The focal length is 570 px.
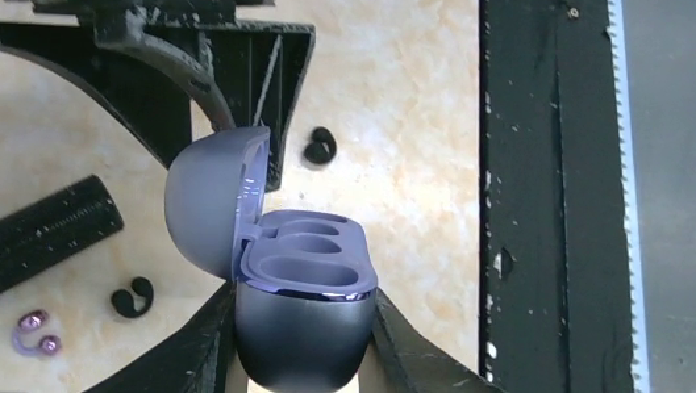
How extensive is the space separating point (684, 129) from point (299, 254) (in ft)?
1.64

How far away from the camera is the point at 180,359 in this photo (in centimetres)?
8.9

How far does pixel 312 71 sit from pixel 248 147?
0.32 m

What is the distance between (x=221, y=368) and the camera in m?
0.09

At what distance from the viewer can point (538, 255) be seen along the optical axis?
1.423ft

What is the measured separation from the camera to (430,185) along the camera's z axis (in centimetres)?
42.7

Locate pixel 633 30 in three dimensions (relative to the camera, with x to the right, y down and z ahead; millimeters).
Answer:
(247, -143, 521)

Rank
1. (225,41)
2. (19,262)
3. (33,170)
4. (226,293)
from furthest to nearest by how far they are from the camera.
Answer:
(33,170) > (19,262) > (225,41) > (226,293)

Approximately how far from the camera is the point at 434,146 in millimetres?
438

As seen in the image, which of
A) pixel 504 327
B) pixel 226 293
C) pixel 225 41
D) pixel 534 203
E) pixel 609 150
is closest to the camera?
pixel 226 293

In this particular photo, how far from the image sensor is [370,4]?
1.504 feet

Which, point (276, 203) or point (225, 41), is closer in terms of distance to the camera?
point (225, 41)

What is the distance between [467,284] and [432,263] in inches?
1.19

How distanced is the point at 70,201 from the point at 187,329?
0.25m

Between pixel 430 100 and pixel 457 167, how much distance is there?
5.6cm

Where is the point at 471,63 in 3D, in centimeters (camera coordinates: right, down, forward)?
(9.7, -10.5, 46.9)

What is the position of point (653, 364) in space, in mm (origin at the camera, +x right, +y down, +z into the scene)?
(224, 124, 428)

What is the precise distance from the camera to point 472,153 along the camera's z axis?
0.45 m

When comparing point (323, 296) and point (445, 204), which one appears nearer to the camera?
point (323, 296)

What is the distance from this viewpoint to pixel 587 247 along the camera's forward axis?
0.44 metres

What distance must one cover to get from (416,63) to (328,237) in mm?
363

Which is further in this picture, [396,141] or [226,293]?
[396,141]

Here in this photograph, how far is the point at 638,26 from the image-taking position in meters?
0.52
